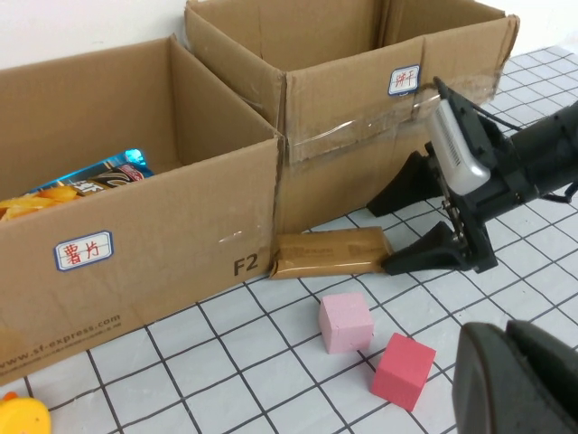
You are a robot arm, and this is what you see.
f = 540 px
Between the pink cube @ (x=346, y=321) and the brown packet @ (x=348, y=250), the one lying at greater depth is the brown packet.
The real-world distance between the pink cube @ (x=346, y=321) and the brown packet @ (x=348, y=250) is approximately 106 mm.
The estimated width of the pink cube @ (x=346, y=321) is 45 mm.
